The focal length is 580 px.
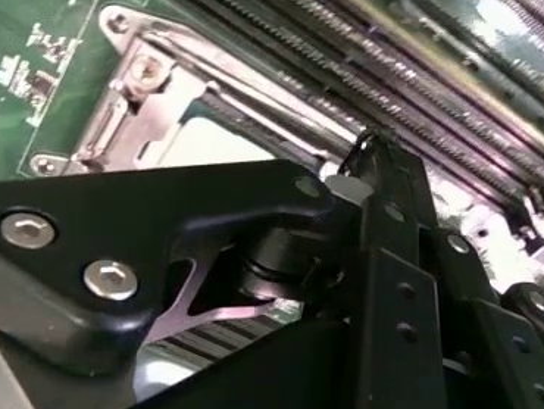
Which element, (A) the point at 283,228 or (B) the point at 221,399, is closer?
(B) the point at 221,399

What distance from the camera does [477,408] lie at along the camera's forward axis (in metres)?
0.084

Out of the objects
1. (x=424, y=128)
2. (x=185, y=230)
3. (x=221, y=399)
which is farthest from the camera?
(x=424, y=128)

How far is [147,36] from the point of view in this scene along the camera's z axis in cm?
15.7

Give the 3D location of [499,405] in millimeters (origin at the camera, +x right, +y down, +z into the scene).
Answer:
(32, 29, 80)

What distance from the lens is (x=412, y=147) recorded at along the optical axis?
0.170 metres

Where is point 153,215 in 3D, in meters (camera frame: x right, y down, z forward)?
(-0.018, 0.002, 0.091)

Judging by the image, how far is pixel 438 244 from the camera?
11.8 centimetres

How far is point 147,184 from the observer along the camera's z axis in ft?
0.319

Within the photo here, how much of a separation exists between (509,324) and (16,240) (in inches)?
2.95

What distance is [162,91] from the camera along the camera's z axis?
0.534ft

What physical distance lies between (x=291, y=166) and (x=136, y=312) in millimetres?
54

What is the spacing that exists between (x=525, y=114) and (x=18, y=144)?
147 mm

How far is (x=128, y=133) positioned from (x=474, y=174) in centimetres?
10.2

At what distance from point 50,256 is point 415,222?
72 mm

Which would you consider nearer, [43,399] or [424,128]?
[43,399]

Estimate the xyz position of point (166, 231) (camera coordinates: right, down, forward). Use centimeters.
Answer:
(-1.5, 0.4, 8.9)

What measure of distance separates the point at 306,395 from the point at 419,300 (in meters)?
0.026

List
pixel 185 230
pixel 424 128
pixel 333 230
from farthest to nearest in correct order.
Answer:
pixel 424 128 > pixel 333 230 > pixel 185 230

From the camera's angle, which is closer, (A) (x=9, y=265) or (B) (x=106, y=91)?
(A) (x=9, y=265)

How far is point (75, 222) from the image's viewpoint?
0.274 feet

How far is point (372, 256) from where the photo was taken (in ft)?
0.319

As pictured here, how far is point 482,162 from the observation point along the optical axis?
0.168m
